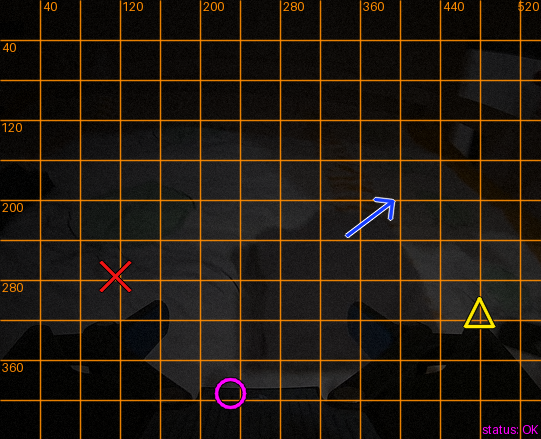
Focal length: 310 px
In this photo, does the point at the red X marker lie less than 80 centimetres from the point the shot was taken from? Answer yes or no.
yes

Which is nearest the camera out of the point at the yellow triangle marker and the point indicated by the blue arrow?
the point at the yellow triangle marker

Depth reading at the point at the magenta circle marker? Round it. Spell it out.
six centimetres

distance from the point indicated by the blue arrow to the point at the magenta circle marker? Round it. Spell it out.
sixty-one centimetres

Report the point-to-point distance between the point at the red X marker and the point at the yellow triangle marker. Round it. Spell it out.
fifty centimetres

